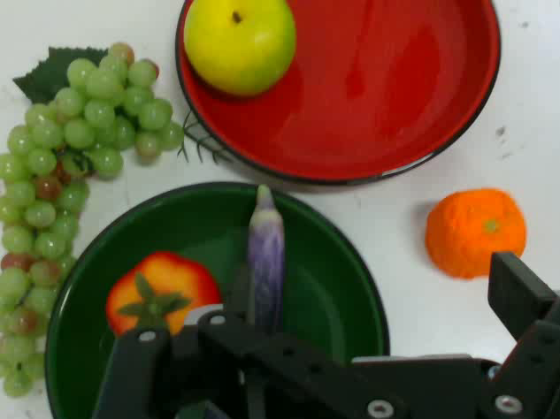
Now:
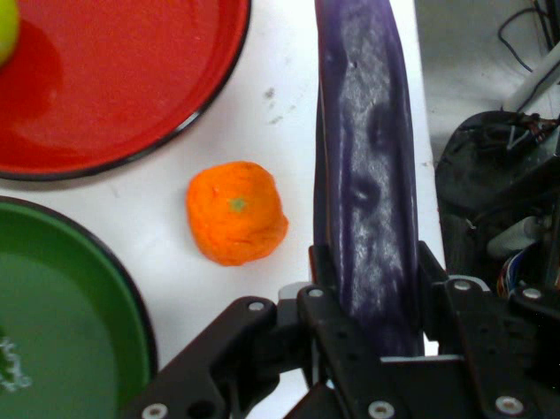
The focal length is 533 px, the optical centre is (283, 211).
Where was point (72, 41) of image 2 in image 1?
[332, 71]
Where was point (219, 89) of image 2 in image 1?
[469, 123]
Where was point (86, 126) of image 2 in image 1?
[339, 143]
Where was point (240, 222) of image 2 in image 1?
[492, 241]
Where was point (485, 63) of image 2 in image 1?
out of view
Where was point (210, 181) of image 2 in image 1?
[466, 203]
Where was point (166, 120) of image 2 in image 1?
[412, 145]
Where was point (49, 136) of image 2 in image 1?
[308, 148]
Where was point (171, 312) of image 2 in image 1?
[402, 313]
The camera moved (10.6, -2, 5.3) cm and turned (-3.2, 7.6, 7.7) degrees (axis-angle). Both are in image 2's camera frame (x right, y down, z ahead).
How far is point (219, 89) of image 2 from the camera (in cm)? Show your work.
Same point in image 1: (469, 123)
Lens distortion: small
Corrected for the turn = (469, 123) rotated by (3.2, -7.6, -7.7) degrees = (380, 77)
Disparity in x = 380 − 219 = 161 px
Pixels from centre = 380 − 283 = 97 px
Depth = (focal length × move right − pixels from centre × move ahead) ÷ disparity = (533 × 10.6 − 97 × 5.3) ÷ 161 = (5649.8 − 514.1) ÷ 161 = 5135.7 ÷ 161 = 31.9 cm
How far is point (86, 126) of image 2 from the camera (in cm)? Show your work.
Same point in image 1: (339, 143)
Lens distortion: small
Corrected for the turn = (339, 143) rotated by (3.2, -7.6, -7.7) degrees = (257, 111)
Disparity in x = 257 − 86 = 171 px
Pixels from centre = 257 − 283 = -26 px
Depth = (focal length × move right − pixels from centre × move ahead) ÷ disparity = (533 × 10.6 − (-26) × 5.3) ÷ 171 = (5649.8 − (-137.8)) ÷ 171 = 5787.6 ÷ 171 = 33.8 cm
